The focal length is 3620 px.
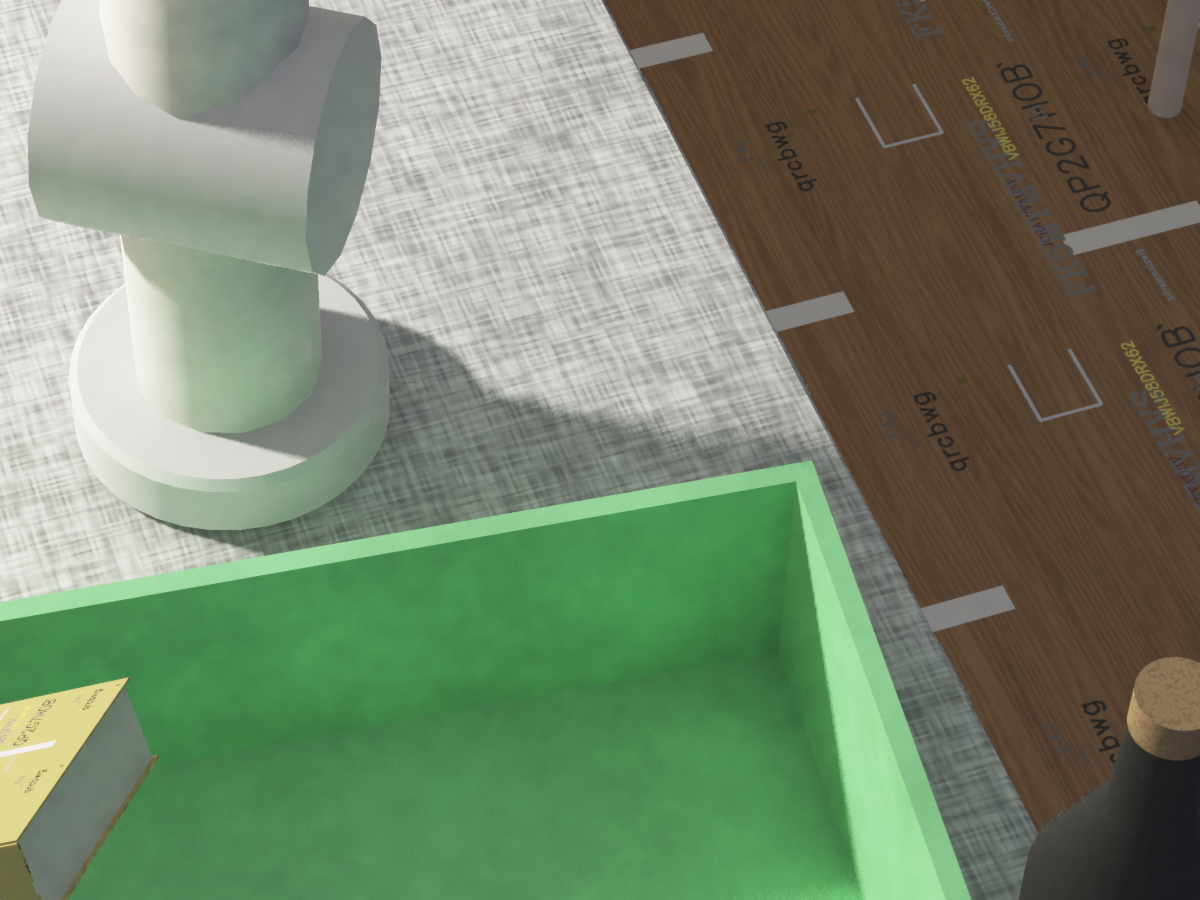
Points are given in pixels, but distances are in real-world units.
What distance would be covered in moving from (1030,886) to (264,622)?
1.168 ft

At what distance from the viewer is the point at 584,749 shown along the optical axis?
1.537m

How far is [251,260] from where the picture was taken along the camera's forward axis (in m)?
1.509

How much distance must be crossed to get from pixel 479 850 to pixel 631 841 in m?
0.063

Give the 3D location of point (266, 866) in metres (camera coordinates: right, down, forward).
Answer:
(-0.138, 0.172, 1.495)

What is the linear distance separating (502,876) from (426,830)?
39 millimetres

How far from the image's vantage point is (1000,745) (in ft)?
8.572

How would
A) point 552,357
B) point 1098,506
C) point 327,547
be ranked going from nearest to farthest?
point 327,547, point 552,357, point 1098,506

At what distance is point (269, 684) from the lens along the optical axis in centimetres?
150.2

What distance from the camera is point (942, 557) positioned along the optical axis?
2722 millimetres

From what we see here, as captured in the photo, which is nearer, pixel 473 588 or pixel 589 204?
pixel 473 588

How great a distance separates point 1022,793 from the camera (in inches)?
101.82

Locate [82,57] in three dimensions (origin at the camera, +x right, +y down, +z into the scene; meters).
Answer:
(-0.210, -0.159, 1.464)

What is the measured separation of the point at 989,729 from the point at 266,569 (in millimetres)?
1256

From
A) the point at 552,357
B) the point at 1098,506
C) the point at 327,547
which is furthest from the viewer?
the point at 1098,506

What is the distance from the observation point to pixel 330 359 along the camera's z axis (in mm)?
1631

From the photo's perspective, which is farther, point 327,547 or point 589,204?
point 589,204

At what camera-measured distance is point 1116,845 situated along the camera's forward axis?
1239 millimetres

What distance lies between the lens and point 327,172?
1.481 meters

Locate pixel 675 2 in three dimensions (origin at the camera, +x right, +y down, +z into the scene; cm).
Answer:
(6.5, -38.4, 310.2)

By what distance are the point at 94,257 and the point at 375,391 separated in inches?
7.10

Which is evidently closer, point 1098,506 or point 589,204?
point 589,204

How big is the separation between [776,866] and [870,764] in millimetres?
87
